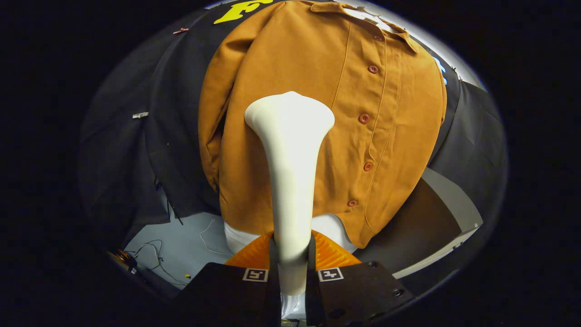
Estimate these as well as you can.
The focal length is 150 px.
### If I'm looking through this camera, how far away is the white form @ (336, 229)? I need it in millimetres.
248 mm

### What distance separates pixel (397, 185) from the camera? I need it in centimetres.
21.3 cm

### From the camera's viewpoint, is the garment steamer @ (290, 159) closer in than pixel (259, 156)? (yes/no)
yes

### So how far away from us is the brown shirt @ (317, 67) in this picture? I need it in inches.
5.8 in

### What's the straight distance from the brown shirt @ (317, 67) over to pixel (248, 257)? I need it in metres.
0.241 m

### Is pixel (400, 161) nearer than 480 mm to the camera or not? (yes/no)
yes

